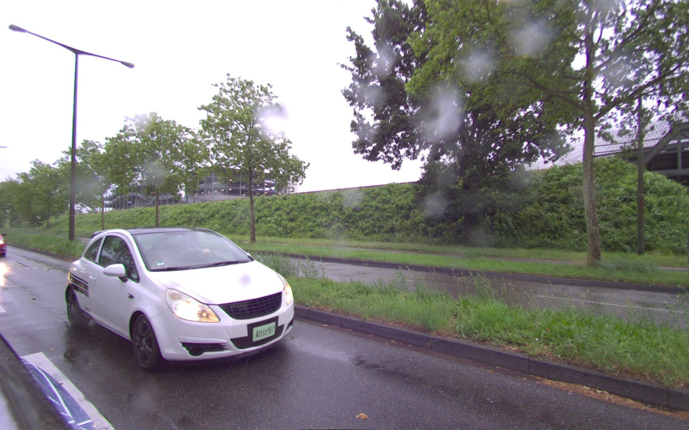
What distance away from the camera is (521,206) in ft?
76.7

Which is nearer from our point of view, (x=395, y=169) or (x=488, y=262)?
(x=488, y=262)

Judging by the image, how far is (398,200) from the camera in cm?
3409

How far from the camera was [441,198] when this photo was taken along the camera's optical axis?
76.1 feet

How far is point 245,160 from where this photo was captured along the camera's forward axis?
24656 millimetres

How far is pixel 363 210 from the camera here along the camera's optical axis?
35.9m

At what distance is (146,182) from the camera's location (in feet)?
103

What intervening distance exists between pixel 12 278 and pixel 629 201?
28935mm

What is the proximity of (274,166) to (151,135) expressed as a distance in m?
17.6

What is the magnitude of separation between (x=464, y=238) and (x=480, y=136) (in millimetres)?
6729

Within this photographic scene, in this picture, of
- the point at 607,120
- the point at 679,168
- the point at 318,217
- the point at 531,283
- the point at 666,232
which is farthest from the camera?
the point at 318,217

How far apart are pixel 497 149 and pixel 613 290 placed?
12879 millimetres

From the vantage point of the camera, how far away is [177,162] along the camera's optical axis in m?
32.7

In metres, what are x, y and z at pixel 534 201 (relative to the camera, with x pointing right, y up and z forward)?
(12.03, 0.73, 22.02)

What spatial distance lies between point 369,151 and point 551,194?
13.4 metres

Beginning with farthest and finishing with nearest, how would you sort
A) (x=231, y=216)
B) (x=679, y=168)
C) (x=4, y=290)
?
(x=231, y=216) → (x=679, y=168) → (x=4, y=290)

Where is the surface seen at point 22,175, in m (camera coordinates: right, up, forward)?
(-53.02, 6.26, 59.96)

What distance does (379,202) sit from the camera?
35822 mm

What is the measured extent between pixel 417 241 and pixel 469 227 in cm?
400

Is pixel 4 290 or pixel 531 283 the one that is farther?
pixel 531 283

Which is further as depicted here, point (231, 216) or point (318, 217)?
point (231, 216)

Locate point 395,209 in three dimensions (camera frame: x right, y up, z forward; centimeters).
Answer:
(522, 43, 3283)

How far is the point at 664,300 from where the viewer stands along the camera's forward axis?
29.4ft
